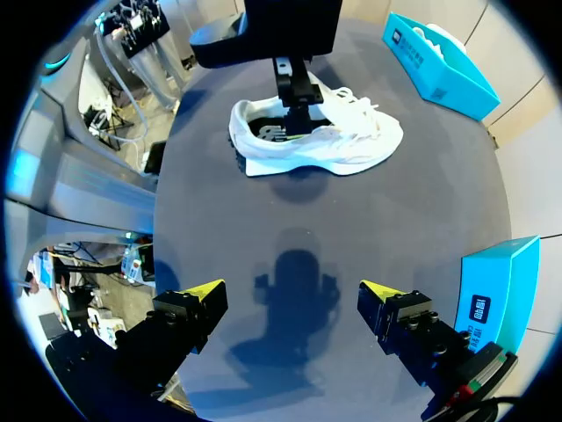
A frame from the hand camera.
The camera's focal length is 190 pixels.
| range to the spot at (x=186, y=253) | 292 mm |
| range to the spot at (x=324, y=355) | 255 mm |
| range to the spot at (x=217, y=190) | 308 mm |
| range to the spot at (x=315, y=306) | 271 mm |
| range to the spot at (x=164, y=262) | 291 mm |
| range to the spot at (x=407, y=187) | 294 mm |
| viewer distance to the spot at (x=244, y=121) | 212 mm |
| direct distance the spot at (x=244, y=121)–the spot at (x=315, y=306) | 291 mm |
